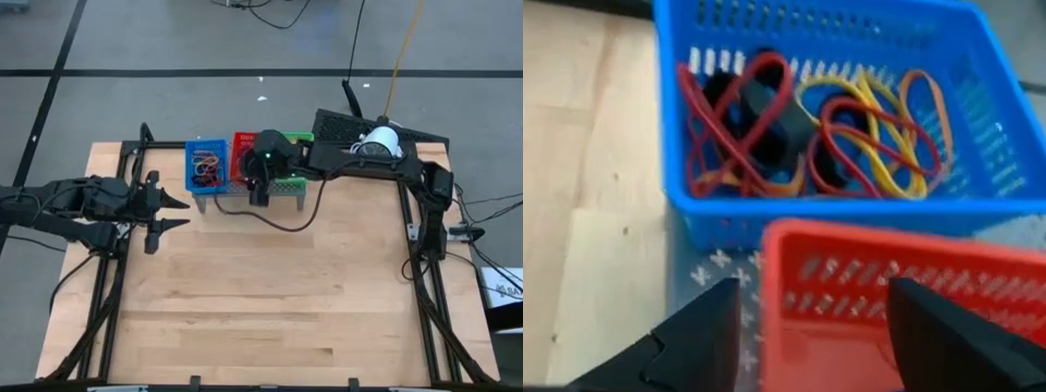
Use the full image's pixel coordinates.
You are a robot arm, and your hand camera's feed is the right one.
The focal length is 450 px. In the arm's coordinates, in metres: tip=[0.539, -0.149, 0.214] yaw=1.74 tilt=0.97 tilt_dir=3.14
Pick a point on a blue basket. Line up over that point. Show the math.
Blue basket: at (1016, 148)
Where the gripper would land: (753, 369)
Error right in the picture ≈ 0.099 m
Error up in the picture ≈ 0.083 m
Picture right, in the arm's axes = (cos(yaw), sin(yaw)) = (cos(1.74), sin(1.74)) = (-0.168, 0.986)
Picture up, in the arm's axes = (-sin(yaw), cos(yaw)) = (-0.986, -0.168)
Move = error right × picture right + error up × picture up = 0.099 × (-0.168, 0.986) + 0.083 × (-0.986, -0.168) = (-0.098, 0.084) m
Target = tip + move = (0.539, -0.149) + (-0.098, 0.084) = (0.441, -0.065) m
Distance to move = √((-0.098)² + 0.084²) = 0.129 m
Lined up already (within 0.02 m)? 0.129 ≥ 0.02, so no
